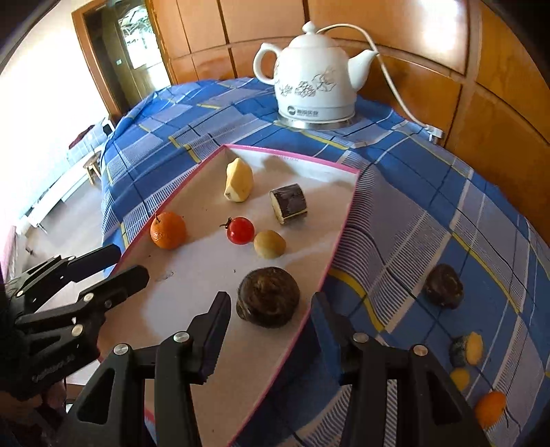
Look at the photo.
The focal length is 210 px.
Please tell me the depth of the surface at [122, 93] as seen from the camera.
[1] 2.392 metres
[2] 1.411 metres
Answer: 1
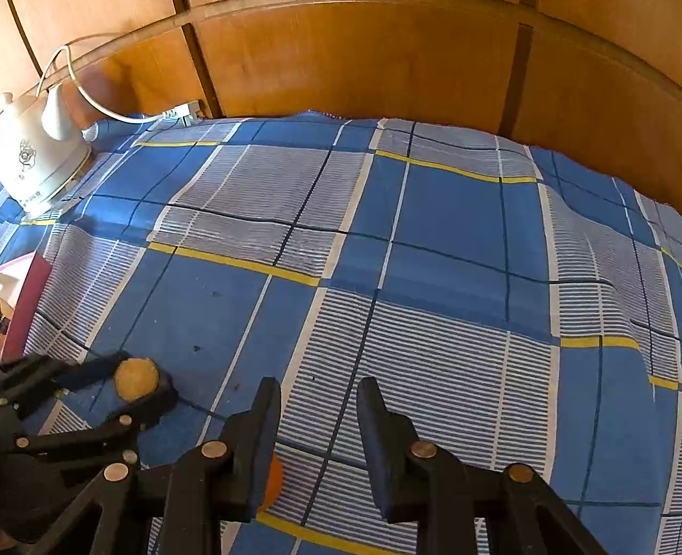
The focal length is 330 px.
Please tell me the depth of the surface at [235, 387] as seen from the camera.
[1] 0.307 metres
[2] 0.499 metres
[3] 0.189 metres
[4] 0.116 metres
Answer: 3
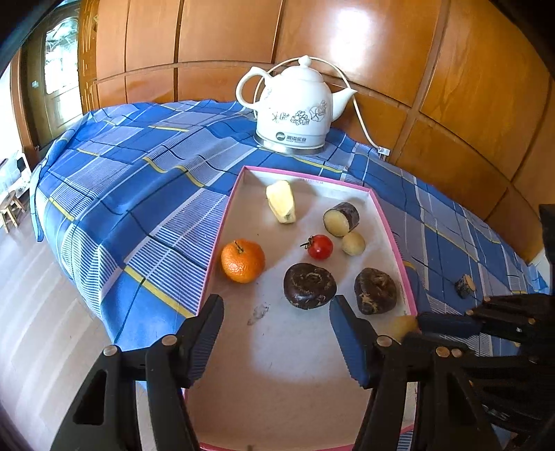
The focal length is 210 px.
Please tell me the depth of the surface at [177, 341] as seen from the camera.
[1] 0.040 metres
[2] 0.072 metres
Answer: 2
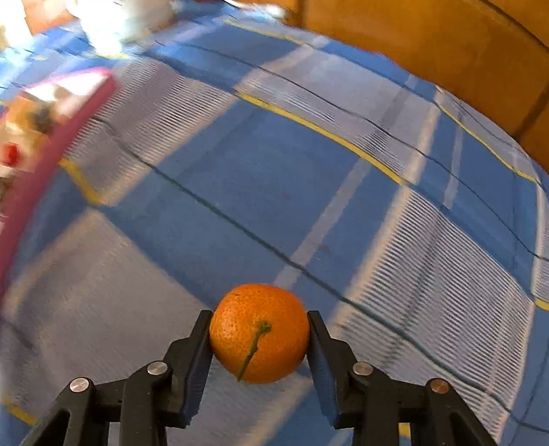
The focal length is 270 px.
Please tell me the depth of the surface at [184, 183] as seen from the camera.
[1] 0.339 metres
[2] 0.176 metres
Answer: 2
